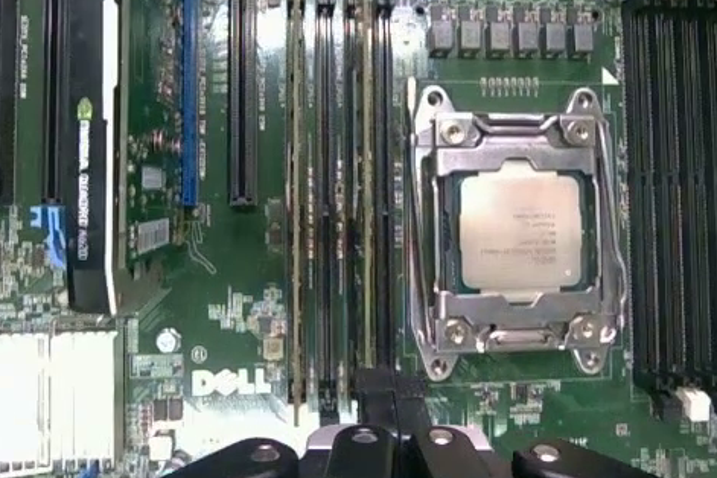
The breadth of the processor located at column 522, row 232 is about 4 cm.
